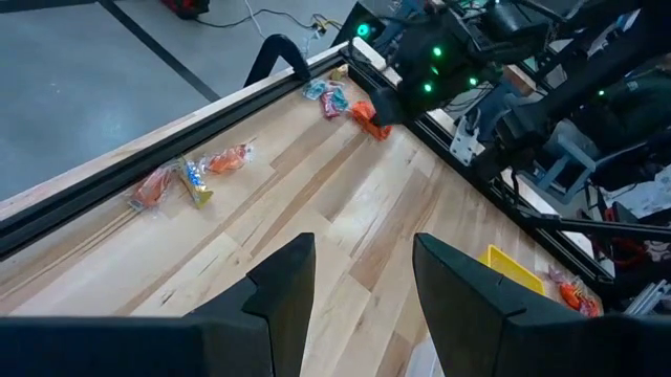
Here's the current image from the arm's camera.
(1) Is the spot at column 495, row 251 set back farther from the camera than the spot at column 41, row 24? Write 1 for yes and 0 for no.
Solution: 0
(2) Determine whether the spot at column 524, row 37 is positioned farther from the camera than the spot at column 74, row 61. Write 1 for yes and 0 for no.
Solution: 0
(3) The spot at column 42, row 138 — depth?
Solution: 1148 mm
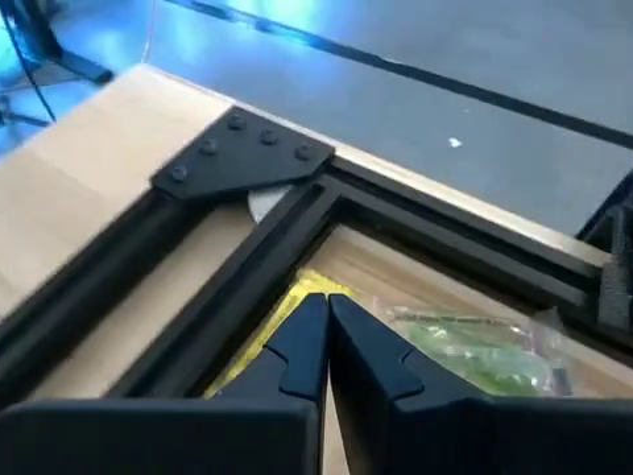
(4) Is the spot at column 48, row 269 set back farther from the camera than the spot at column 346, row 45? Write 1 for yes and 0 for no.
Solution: 0
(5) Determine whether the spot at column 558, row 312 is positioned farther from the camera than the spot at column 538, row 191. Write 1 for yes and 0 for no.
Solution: 0
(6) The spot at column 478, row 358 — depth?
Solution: 156 mm
